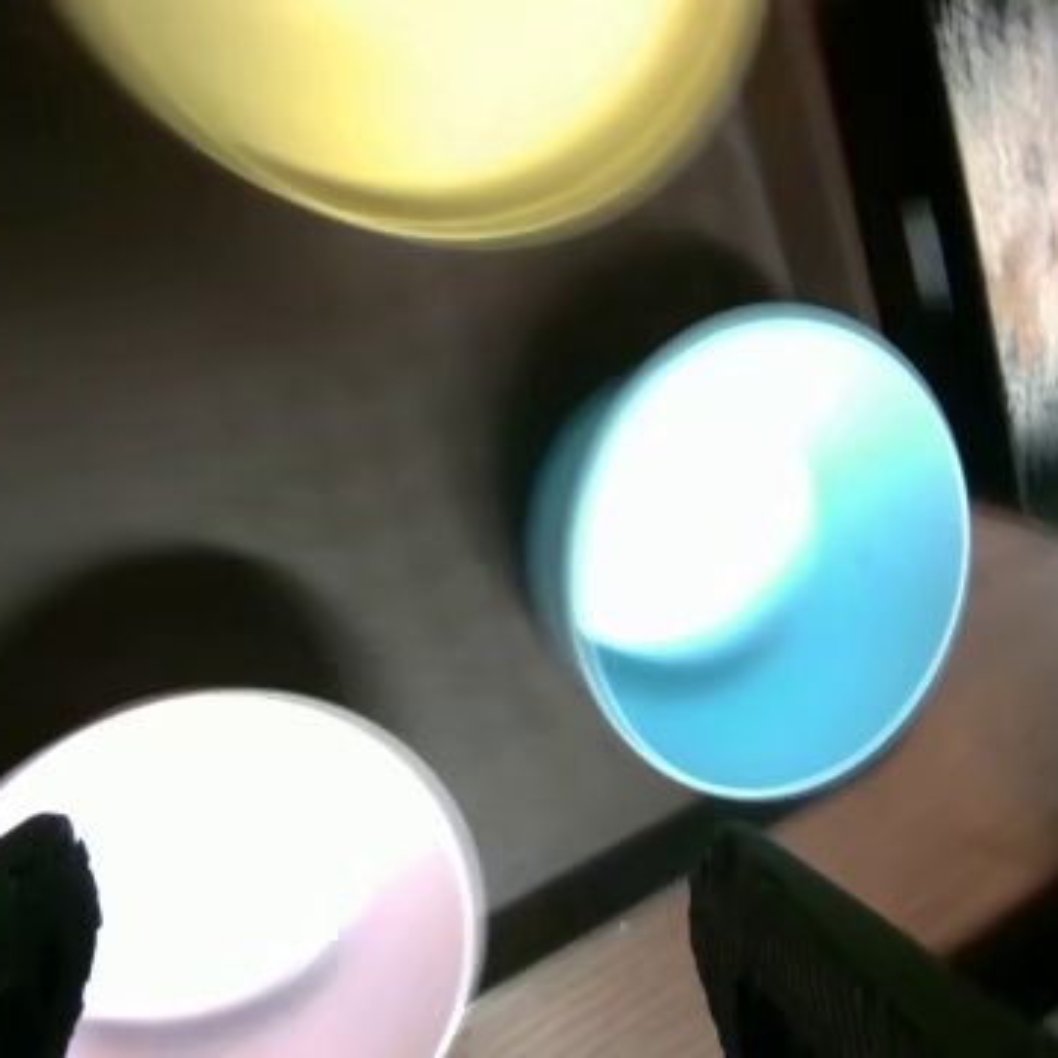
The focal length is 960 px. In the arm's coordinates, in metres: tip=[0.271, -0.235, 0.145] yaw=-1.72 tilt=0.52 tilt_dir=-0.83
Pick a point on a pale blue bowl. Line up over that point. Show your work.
Pale blue bowl: pixel (759, 709)
Spot straight below the gripper: (184, 630)
Error right in the picture ≈ 0.156 m
Error up in the picture ≈ -0.026 m
Picture right, in the arm's axes = (cos(yaw), sin(yaw)) = (cos(-1.72), sin(-1.72)) = (-0.149, -0.989)
Picture up, in the arm's axes = (-sin(yaw), cos(yaw)) = (0.989, -0.149)
Move = error right × picture right + error up × picture up = 0.156 × (-0.149, -0.989) + (-0.026) × (0.989, -0.149) = (-0.049, -0.150) m
Goal = tip + move = (0.271, -0.235) + (-0.049, -0.150) = (0.222, -0.385) m
Length of the move = √((-0.049)² + (-0.150)²) = 0.158 m
Lined up before moving (within 0.02 m)? 0.158 ≥ 0.02, so no
